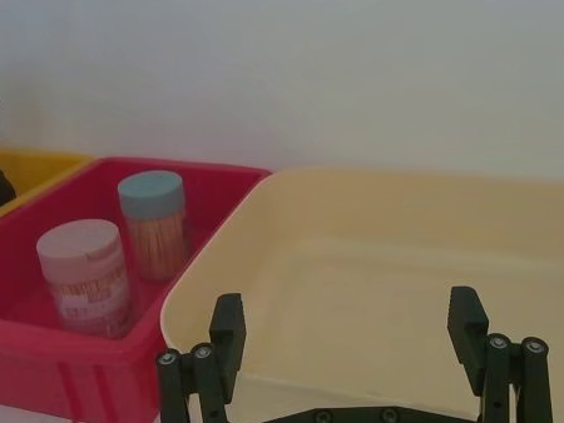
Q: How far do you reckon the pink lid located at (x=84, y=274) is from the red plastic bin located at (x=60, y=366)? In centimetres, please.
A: Just about 6.3 cm.
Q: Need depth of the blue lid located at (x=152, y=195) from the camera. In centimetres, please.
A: Somewhere near 38.5 cm.
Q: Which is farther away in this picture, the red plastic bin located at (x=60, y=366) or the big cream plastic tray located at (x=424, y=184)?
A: the big cream plastic tray
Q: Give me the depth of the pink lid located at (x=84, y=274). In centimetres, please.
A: About 31.9 cm.
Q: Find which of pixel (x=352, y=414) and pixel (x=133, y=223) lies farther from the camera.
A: Probably pixel (x=133, y=223).
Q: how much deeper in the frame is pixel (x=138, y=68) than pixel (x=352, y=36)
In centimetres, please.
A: Estimated 6.7 cm.
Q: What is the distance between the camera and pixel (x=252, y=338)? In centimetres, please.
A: The depth is 36.0 cm.
